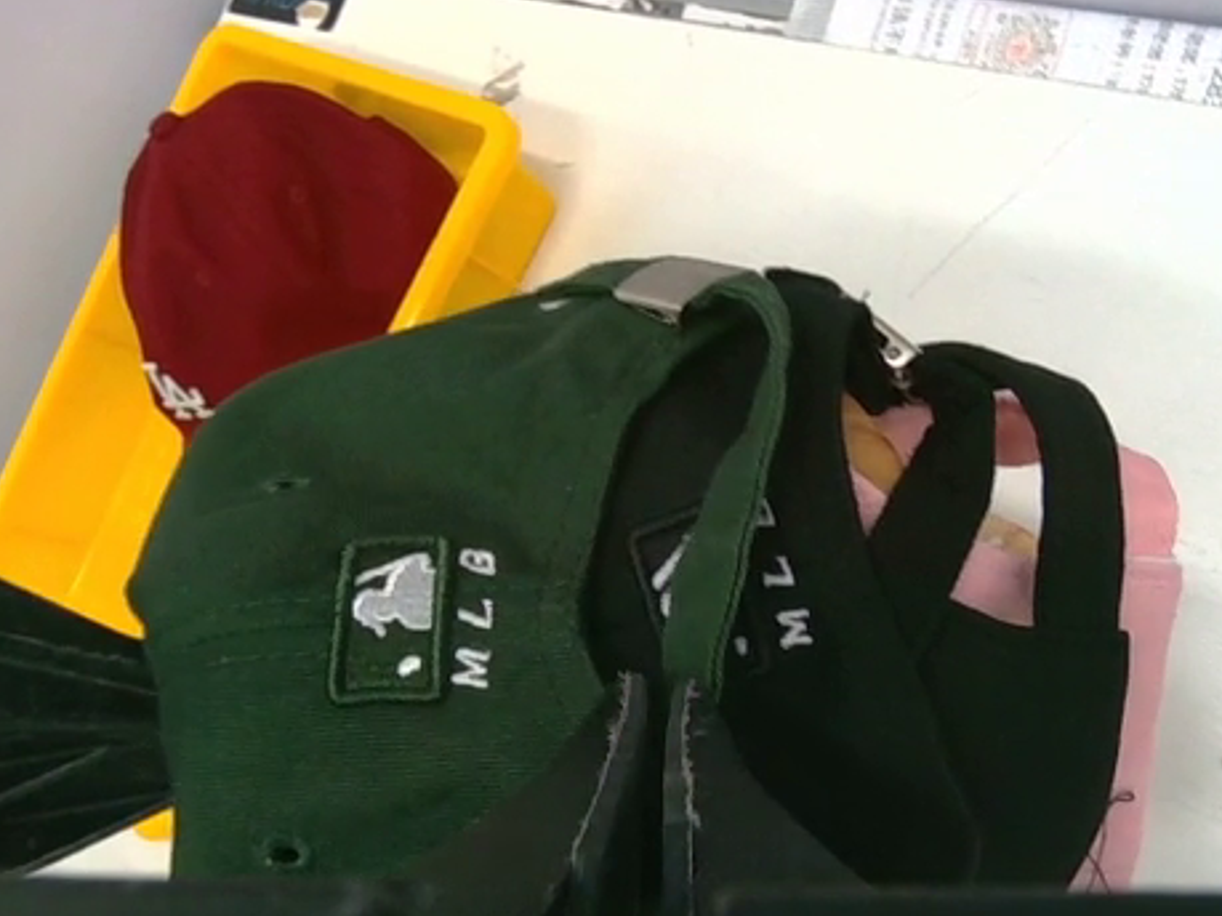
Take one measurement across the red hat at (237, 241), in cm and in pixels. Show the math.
Real size ≈ 15.9 cm
Edge pixels: (128, 299), (421, 146)
Apparent size = √((421 − 128)² + (299 − 146)²) = 331 px
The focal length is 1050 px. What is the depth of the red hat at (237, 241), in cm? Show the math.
Depth = focal length × real size / apparent size = 1050 × 15.9 / 331 = 50.4 cm
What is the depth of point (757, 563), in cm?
16.3
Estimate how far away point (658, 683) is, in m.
0.15
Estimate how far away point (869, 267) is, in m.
0.43
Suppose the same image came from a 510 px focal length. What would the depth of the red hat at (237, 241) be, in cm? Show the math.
Depth = focal length × real size / apparent size = 510 × 15.9 / 331 = 24.5 cm
